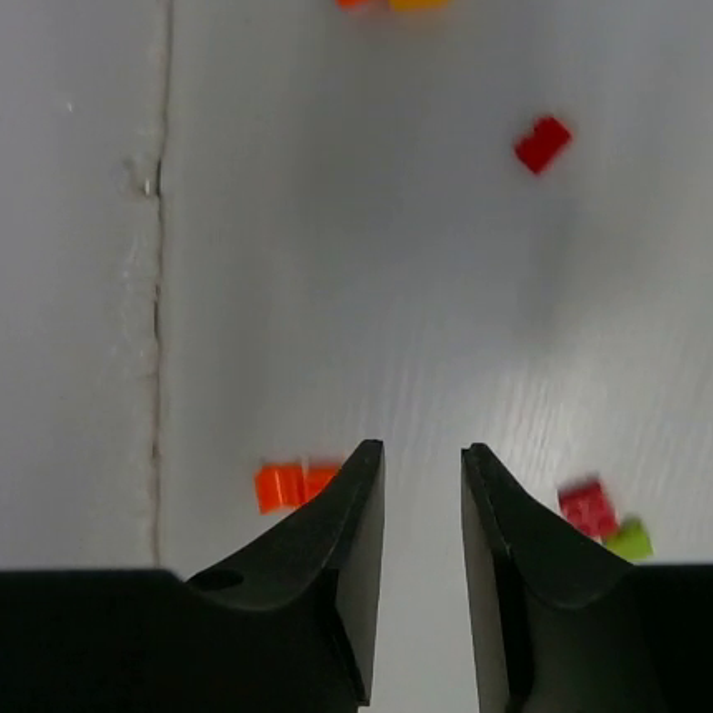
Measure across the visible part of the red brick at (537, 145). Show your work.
Real span ≈ 1.7 cm
Edge pixels: (522, 163), (560, 122)
Apparent span = √((560 − 522)² + (163 − 122)²) = 56 px
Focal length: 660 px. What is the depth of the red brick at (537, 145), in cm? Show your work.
Distance = focal length × real span / apparent span = 660 × 1.7 / 56 = 20.0 cm
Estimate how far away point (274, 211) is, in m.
0.22
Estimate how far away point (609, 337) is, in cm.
21.7
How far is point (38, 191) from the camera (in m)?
0.22
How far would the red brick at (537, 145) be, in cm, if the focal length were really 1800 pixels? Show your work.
Distance = focal length × real span / apparent span = 1800 × 1.7 / 56 = 54.6 cm
